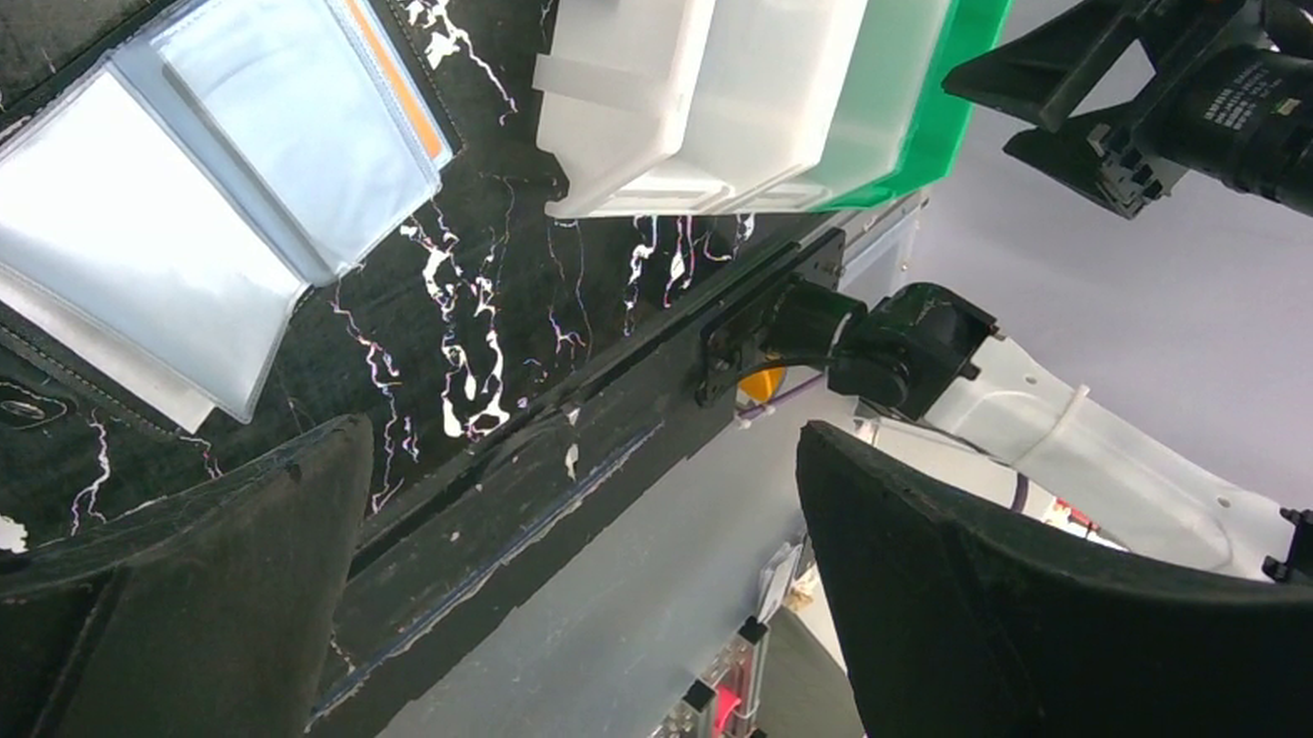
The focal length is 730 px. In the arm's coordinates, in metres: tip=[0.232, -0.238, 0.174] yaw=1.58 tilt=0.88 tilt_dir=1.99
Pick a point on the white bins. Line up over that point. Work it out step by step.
White bins: at (682, 87)
Where the gripper would land: (248, 235)
Error right in the picture ≈ 0.136 m
Error up in the picture ≈ 0.035 m
Picture right, in the arm's axes = (cos(yaw), sin(yaw)) = (cos(1.58), sin(1.58)) = (-0.009, 1.000)
Picture up, in the arm's axes = (-sin(yaw), cos(yaw)) = (-1.000, -0.009)
Move = error right × picture right + error up × picture up = 0.136 × (-0.009, 1.000) + 0.035 × (-1.000, -0.009) = (-0.036, 0.136) m
New position = tip + move = (0.232, -0.238) + (-0.036, 0.136) = (0.196, -0.102) m
Distance to move = √((-0.036)² + 0.136²) = 0.141 m
Lined up before moving (within 0.02 m)? 0.141 ≥ 0.02, so no
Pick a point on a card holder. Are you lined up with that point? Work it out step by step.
Card holder: at (181, 187)
Where the gripper would land: (248, 235)
Error right in the picture ≈ -0.016 m
Error up in the picture ≈ 0.021 m
Picture right, in the arm's axes = (cos(yaw), sin(yaw)) = (cos(1.58), sin(1.58)) = (-0.009, 1.000)
Picture up, in the arm's axes = (-sin(yaw), cos(yaw)) = (-1.000, -0.009)
Move = error right × picture right + error up × picture up = -0.016 × (-0.009, 1.000) + 0.021 × (-1.000, -0.009) = (-0.021, -0.016) m
New position = tip + move = (0.232, -0.238) + (-0.021, -0.016) = (0.211, -0.254) m
Distance to move = √((-0.021)² + (-0.016)²) = 0.026 m
Lined up (within 0.02 m)? 0.026 ≥ 0.02, so no
